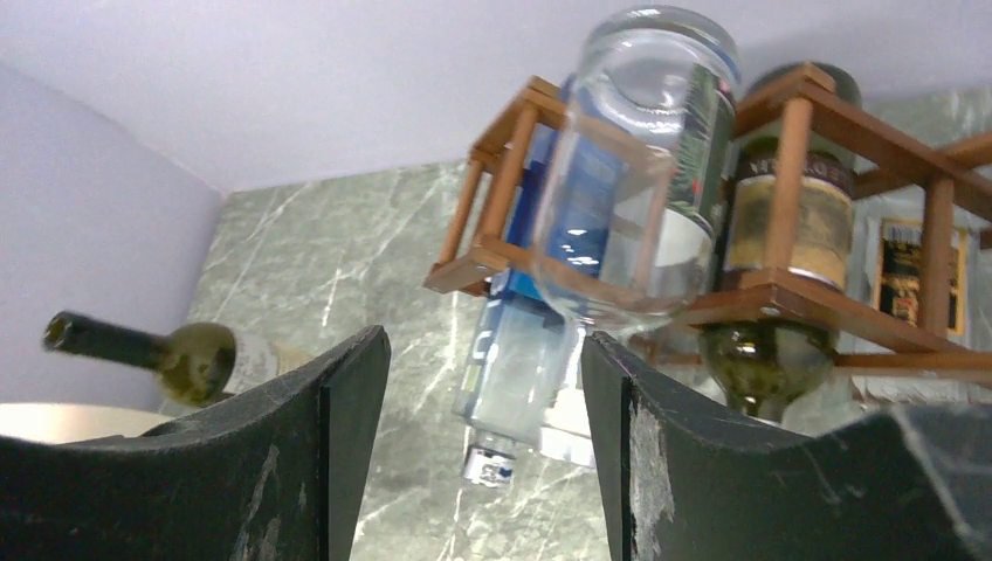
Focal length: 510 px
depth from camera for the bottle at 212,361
41.9 cm.
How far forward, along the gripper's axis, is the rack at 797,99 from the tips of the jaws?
Something like 15.8 cm.
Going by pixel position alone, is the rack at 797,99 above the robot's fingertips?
Yes.
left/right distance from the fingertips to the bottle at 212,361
23.8 cm left, roughly.
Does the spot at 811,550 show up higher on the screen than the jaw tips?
No.
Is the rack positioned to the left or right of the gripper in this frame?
Right.
